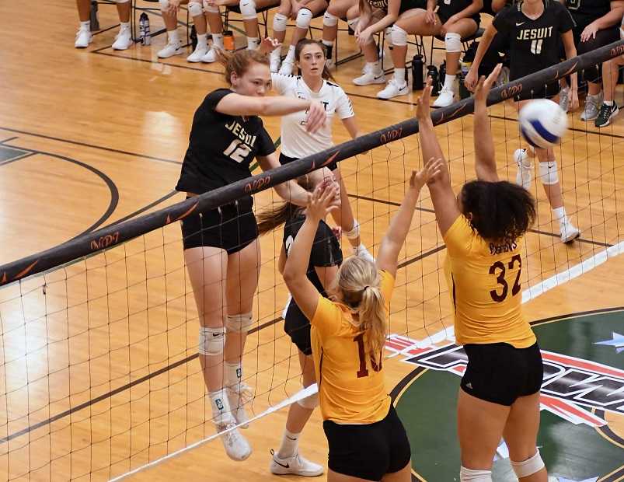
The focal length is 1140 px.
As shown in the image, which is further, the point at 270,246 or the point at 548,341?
the point at 270,246

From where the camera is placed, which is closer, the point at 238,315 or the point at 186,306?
the point at 238,315

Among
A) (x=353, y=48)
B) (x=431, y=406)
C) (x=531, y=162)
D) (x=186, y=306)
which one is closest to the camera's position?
(x=431, y=406)

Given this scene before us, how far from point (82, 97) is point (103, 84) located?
55 centimetres

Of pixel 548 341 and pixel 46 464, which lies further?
pixel 548 341

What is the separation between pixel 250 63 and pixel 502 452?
102 inches

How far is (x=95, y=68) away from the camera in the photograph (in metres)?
15.1

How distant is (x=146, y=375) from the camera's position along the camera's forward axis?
7.50 metres

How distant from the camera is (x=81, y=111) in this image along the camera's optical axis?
1341 centimetres

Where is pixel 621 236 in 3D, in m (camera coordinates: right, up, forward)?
(2.55, 0.04, 9.40)

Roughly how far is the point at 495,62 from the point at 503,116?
68 cm

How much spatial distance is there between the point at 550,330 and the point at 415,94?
631 centimetres

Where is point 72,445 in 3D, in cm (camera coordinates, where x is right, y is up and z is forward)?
(-141, -121, 671)

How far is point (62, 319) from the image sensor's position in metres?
8.33

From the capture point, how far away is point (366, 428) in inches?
189

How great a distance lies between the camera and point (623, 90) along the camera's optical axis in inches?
521

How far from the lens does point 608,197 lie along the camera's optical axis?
10242mm

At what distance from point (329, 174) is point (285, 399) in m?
1.90

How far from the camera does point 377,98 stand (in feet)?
44.4

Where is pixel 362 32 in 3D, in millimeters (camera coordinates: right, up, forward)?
(603, 2491, 13594)

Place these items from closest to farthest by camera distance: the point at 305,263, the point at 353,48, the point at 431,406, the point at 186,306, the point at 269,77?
the point at 305,263 → the point at 269,77 → the point at 431,406 → the point at 186,306 → the point at 353,48

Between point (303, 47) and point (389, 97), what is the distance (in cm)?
506

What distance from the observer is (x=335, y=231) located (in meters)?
6.80
